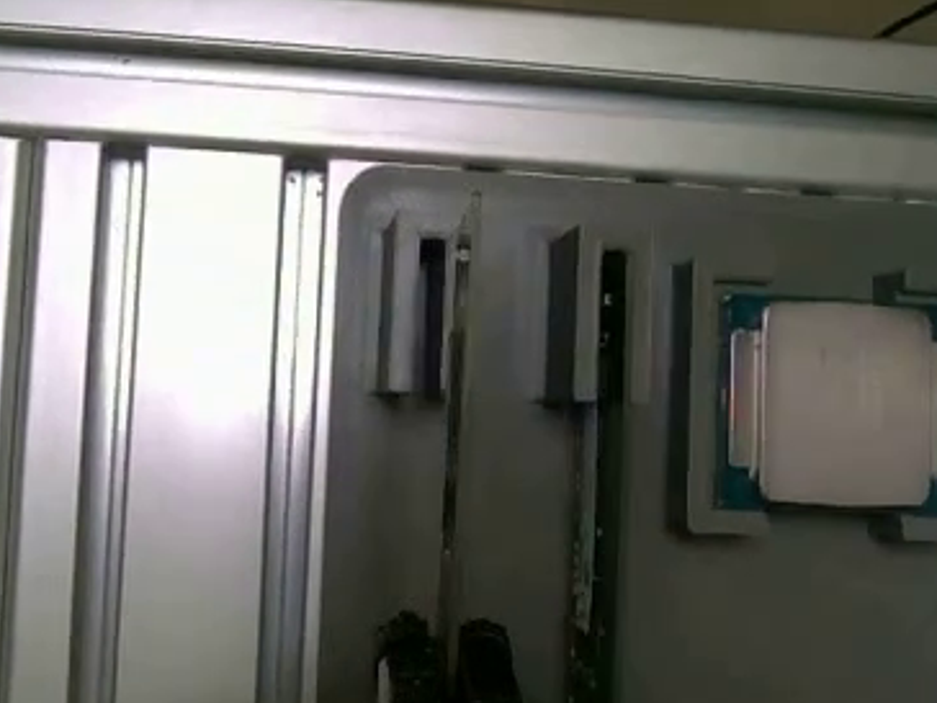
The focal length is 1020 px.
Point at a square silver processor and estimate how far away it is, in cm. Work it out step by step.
Position in the image: (840, 387)
Endpoints: (840, 302), (840, 506)
Apparent span = 506 - 302 = 204 px
Real span: about 4.2 cm
Distance from the camera = focal length * real span / apparent span = 1020 * 4.2 / 204 = 21.0 cm
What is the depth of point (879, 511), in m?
0.213
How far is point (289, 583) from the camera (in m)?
0.219
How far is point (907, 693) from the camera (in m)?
0.219
